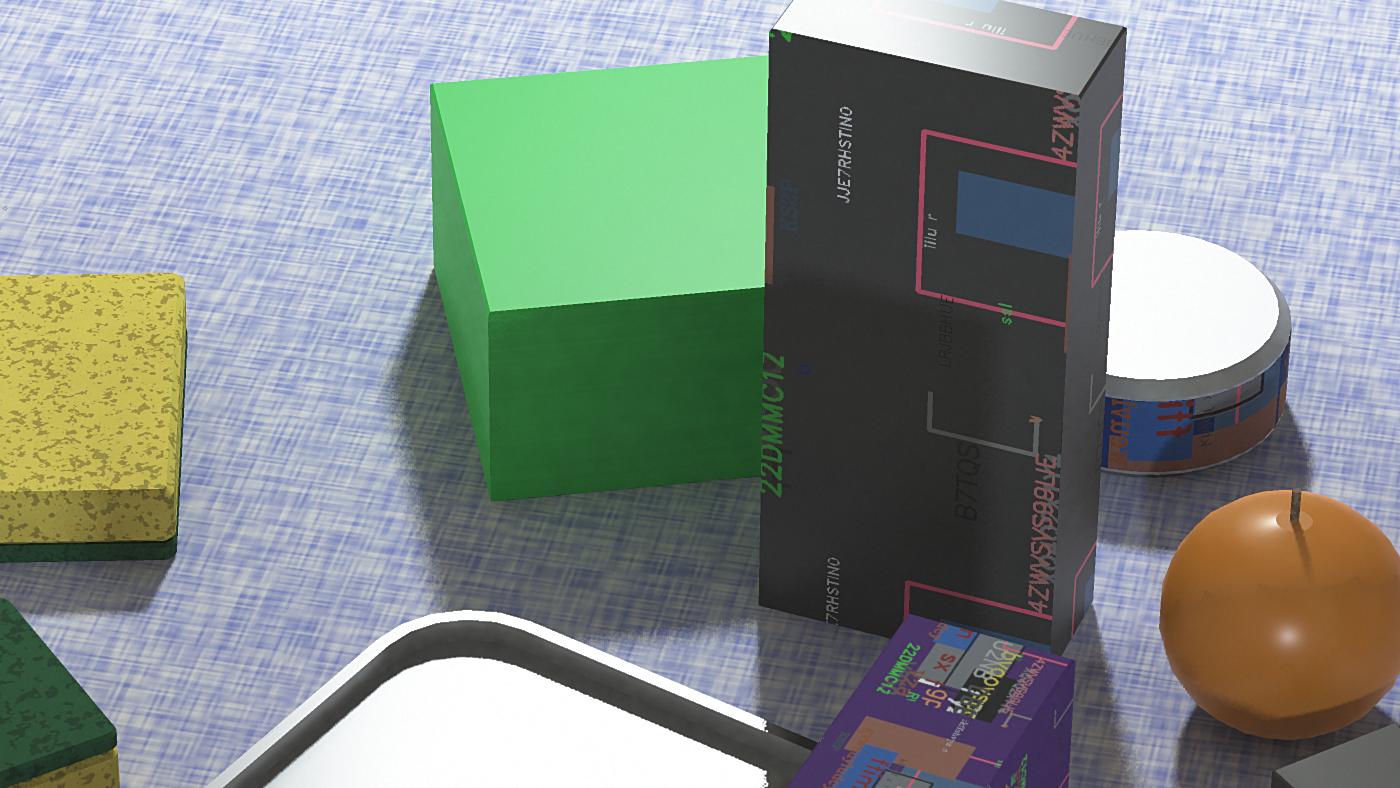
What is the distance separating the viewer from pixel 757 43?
75.37 inches

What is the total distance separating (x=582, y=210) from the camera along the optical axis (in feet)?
5.623

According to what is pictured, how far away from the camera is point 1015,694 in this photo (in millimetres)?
1355

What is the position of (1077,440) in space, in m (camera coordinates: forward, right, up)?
(1.613, 0.103, -0.013)

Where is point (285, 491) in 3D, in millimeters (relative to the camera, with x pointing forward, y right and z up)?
(1713, -120, -28)

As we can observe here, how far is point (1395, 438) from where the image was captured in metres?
1.739

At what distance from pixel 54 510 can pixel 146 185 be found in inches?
7.75

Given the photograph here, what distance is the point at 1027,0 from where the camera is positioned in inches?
76.28

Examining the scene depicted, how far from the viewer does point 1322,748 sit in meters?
1.621

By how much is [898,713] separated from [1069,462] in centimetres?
27.3

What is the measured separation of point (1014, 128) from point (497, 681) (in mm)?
222

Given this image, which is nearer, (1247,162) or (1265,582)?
(1265,582)

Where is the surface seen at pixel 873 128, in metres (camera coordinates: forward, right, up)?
(1.564, 0.046, 0.070)

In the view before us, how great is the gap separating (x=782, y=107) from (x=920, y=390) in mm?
91

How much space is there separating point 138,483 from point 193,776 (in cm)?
10.6

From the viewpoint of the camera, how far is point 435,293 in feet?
5.894

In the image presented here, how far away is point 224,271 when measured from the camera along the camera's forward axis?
71.06 inches

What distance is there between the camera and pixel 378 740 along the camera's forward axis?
161.5cm

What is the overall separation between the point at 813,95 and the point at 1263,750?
22.2 centimetres

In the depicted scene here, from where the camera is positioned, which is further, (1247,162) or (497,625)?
(1247,162)
